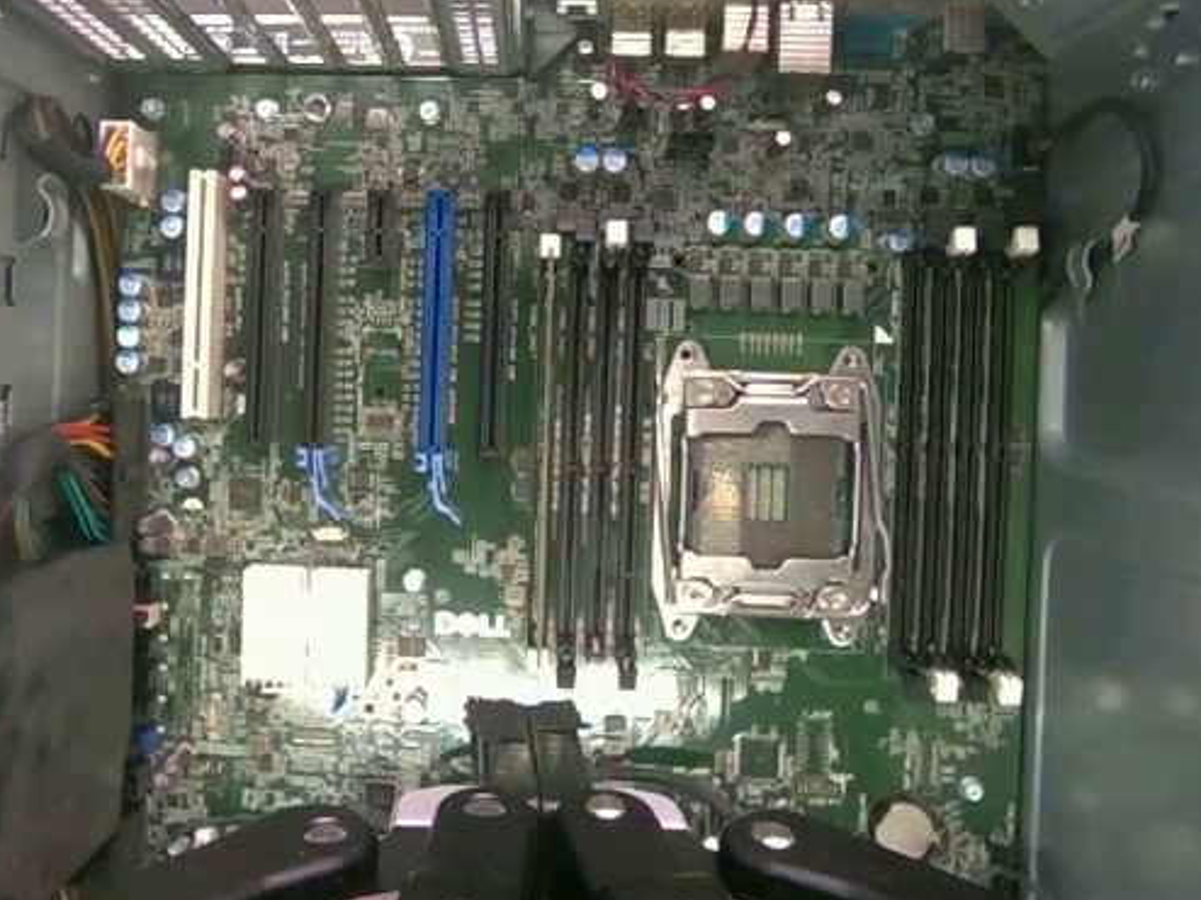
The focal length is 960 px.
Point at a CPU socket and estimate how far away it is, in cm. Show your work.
Location: (767, 497)
Opposite edges: (766, 617), (774, 373)
Size in pixels = sqrt((774 - 766)^2 + (617 - 373)^2) = 244 px
Physical size ≈ 8.3 cm
Depth = focal length * physical size / size in pixels = 960 * 8.3 / 244 = 32.7 cm
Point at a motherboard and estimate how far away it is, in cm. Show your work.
Location: (572, 387)
Opposite edges: (153, 425), (1028, 452)
Size in pixels = sqrt((1028 - 153)^2 + (452 - 425)^2) = 875 px
Physical size ≈ 30.4 cm
Depth = focal length * physical size / size in pixels = 960 * 30.4 / 875 = 33.4 cm
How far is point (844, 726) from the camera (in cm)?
33.0
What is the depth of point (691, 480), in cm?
33.0
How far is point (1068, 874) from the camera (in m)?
0.299
